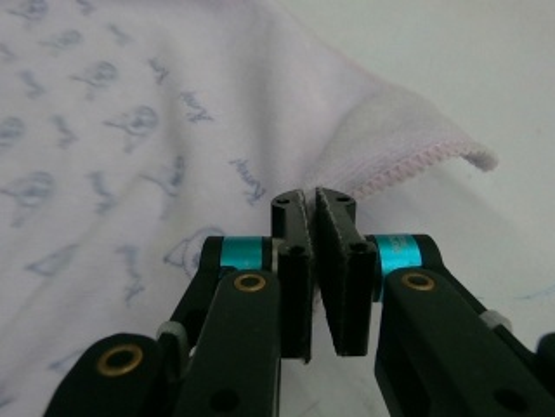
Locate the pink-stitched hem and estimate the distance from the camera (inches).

(425, 160), 5.0 inches

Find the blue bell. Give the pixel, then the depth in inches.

I can't tell, because I don't see any blue bell.

